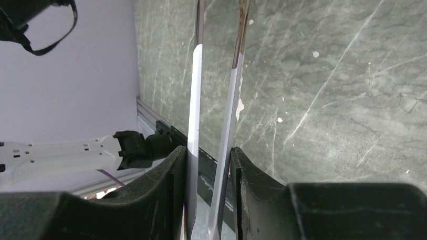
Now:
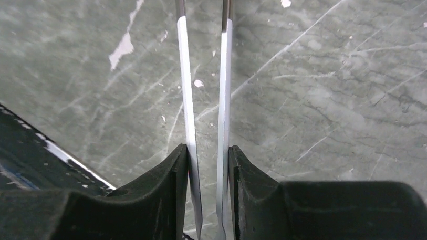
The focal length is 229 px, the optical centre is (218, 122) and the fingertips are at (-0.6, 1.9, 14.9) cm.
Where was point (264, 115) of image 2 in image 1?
[324, 134]
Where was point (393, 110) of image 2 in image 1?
out of view
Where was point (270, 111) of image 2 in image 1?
[326, 130]
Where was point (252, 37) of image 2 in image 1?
[302, 83]
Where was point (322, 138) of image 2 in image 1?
[372, 146]
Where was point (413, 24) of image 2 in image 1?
[422, 35]
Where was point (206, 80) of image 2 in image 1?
[283, 117]
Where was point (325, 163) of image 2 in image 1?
[381, 167]
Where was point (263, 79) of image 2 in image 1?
[316, 109]
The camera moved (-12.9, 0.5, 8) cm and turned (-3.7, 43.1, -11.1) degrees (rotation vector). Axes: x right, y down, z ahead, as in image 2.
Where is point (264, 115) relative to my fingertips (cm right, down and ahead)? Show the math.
Same point in image 1: (324, 134)
Lens distortion: small
With the camera's turn undone = (324, 134) rotated by (3.7, -43.1, 11.1) degrees = (141, 121)
Disparity in x = 141 − 264 = -123 px
Pixels from centre = 141 − 218 = -77 px
Depth = (focal length × move right − pixels from centre × move ahead) ÷ disparity = (229 × (-12.9) − (-77) × 8) ÷ (-123) = (-2954.1 − (-616)) ÷ (-123) = -2338.1 ÷ (-123) = 19.0 cm
Right of the camera = (x − centre x) × depth ÷ focal length = (264 − 218) × 19.0 ÷ 229 = 3.8 cm
Down from the camera = (y − centre y) × depth ÷ focal length = (115 − 122) × 19.0 ÷ 229 = -0.6 cm
From the fingertips = (right, down, depth) − fingertips = (3.8, -0.6, 19.0) − (-0.6, 1.9, 14.9) = (4.4, -2.5, 4.1) cm
Would the fingertips close on that exact spot? no
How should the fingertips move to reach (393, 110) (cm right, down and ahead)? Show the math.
Same point in image 1: out of view, so can't triangulate
Depth by eye ≈ 16.8 cm
Right of the camera ≈ 13.1 cm
Down from the camera ≈ -0.9 cm
From the fingertips = (right, down, depth) − fingertips = (13.1, -0.9, 16.8) − (-0.6, 1.9, 14.9) = (13.7, -2.8, 1.9) cm
Would the fingertips close on that exact spot? no
